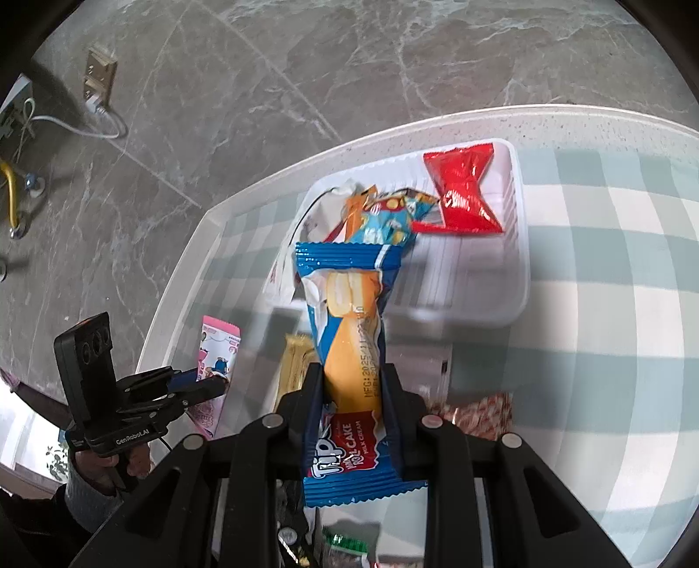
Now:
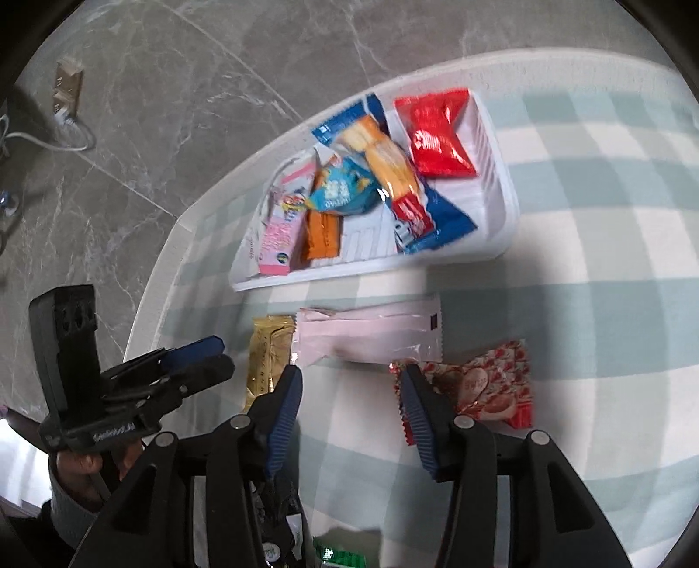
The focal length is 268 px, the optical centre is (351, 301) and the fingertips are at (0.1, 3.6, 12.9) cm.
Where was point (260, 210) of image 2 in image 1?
[295, 232]
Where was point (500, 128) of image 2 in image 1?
[529, 184]
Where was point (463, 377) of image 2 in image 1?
[460, 416]
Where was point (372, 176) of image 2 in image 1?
[406, 230]
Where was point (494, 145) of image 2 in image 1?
[520, 205]
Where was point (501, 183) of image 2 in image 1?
[519, 249]
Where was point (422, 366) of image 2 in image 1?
[430, 403]
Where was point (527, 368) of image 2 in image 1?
[510, 415]
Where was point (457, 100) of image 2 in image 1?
[482, 155]
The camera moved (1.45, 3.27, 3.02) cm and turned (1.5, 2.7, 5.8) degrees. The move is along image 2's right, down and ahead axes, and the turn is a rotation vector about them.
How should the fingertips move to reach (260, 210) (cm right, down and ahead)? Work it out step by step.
Same point in image 1: (295, 232)
Lens distortion: too large to triangulate
Depth by eye ≈ 26.1 cm
Right of the camera ≈ -9.6 cm
Down from the camera ≈ -9.7 cm
Offset = (right, down, depth) − fingertips = (-9.6, -9.7, 26.1) − (0.1, 3.6, 12.9) = (-9.7, -13.3, 13.2) cm
Between the fingers? no
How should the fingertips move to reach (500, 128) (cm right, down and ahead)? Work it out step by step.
Same point in image 1: (529, 184)
Lens distortion: too large to triangulate
Depth by eye ≈ 17.4 cm
Right of the camera ≈ 13.4 cm
Down from the camera ≈ -15.5 cm
Offset = (right, down, depth) − fingertips = (13.4, -15.5, 17.4) − (0.1, 3.6, 12.9) = (13.3, -19.1, 4.5) cm
Between the fingers? no
